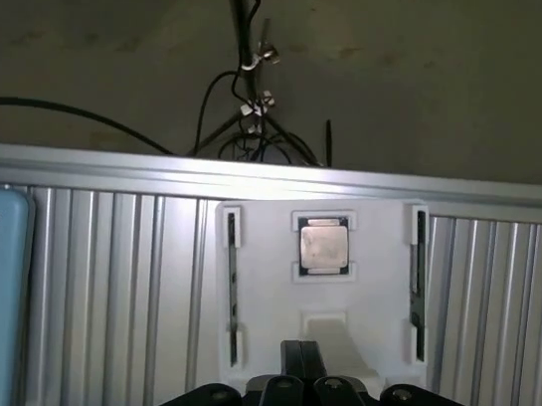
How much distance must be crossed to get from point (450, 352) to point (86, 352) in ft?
1.15

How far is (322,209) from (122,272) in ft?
0.65

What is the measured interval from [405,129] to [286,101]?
381 millimetres

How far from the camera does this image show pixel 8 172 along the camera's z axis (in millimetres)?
364

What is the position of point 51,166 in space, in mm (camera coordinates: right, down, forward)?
(-207, -34, 367)

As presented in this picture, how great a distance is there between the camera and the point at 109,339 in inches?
14.55

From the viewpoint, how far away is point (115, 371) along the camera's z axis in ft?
1.21

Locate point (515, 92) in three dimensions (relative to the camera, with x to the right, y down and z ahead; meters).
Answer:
(0.785, -0.355, 1.245)

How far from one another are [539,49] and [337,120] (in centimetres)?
70.3

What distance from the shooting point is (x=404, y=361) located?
0.37 m

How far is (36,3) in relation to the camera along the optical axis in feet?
3.93

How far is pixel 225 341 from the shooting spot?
1.204 ft

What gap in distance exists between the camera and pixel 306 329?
0.36 meters

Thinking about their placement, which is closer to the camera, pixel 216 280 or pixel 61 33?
pixel 216 280

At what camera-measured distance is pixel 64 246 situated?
36.7cm

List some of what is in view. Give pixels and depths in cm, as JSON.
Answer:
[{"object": "ram", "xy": [233, 298], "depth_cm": 35.2}, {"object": "white holder", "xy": [372, 292], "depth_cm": 36.6}, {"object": "silver processor chip", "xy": [324, 246], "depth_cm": 35.1}]

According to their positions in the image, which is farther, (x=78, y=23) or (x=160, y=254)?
(x=78, y=23)
